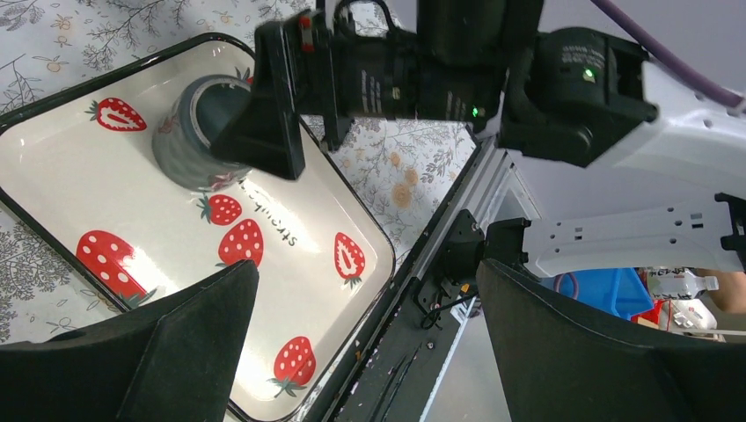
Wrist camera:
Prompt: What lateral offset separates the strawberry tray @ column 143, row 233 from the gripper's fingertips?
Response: Left 20.4 centimetres

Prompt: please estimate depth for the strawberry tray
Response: 33.4 centimetres

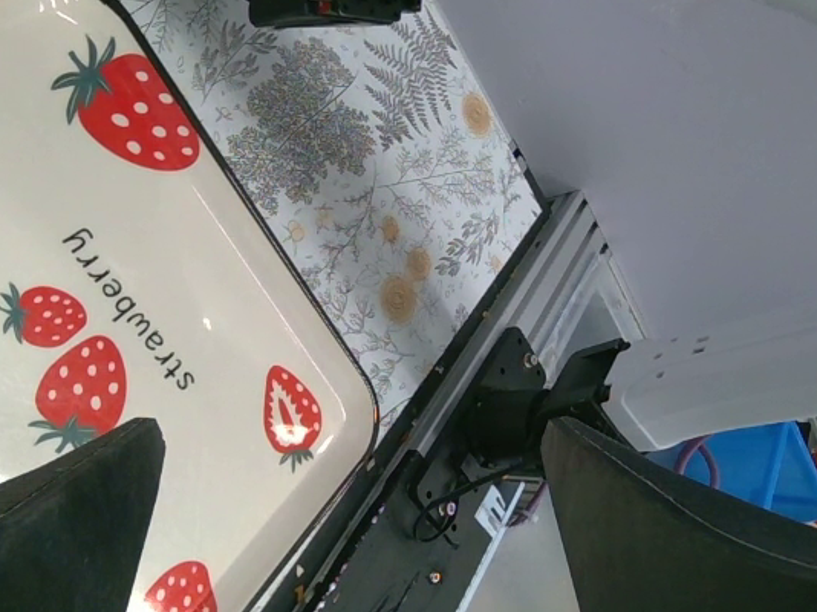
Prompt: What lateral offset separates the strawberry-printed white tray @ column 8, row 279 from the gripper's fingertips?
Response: Left 17.9 centimetres

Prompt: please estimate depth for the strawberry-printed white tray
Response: 33.2 centimetres

